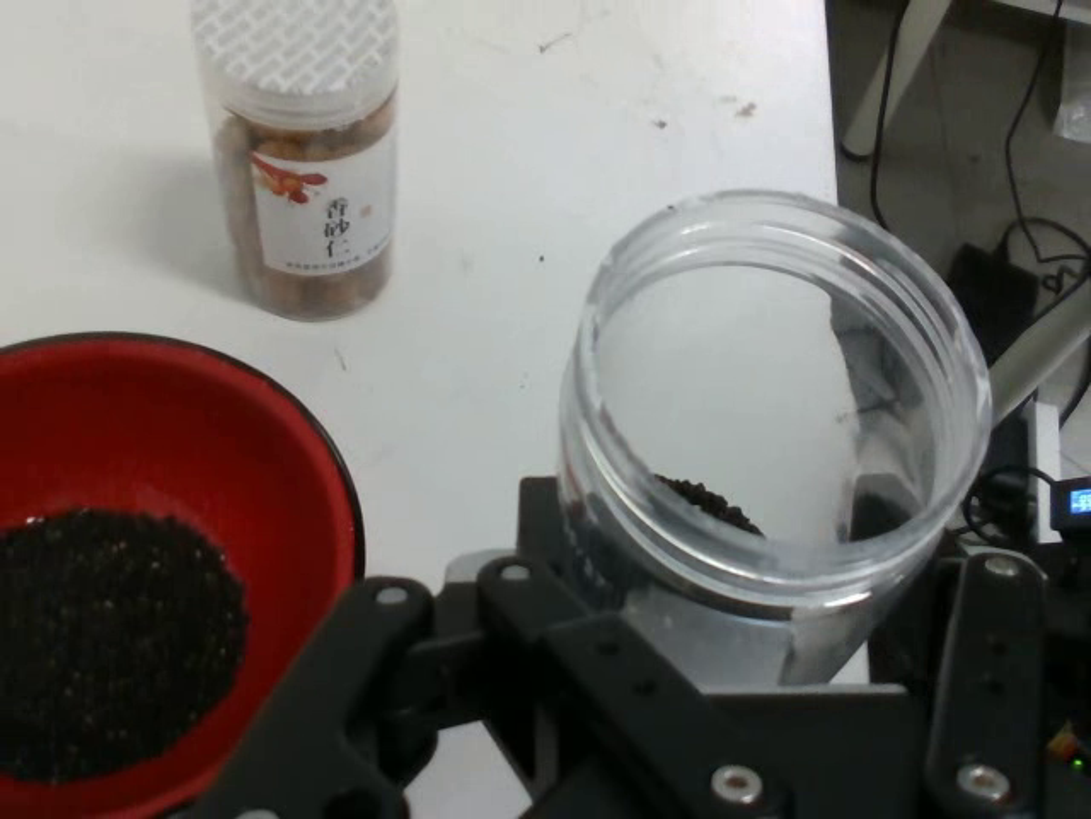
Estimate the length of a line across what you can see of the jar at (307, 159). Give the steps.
Physical span ≈ 6.0 cm
Edges: (215, 159), (394, 159)
Span in the image = 394 − 215 = 179 px
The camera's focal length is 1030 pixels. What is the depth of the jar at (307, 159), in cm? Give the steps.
Depth = focal length × physical span / span in the image = 1030 × 6.0 / 179 = 34.5 cm
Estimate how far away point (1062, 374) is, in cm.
113.8
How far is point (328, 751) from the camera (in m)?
0.106
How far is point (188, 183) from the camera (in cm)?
43.9
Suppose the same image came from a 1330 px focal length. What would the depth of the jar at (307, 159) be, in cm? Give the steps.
Depth = focal length × physical span / span in the image = 1330 × 6.0 / 179 = 44.6 cm
